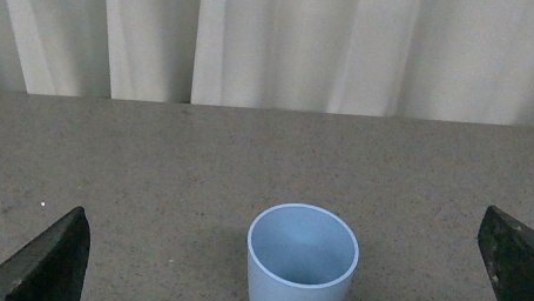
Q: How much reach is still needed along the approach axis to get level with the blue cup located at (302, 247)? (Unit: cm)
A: around 20.0 centimeters
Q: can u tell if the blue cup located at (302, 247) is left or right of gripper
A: right
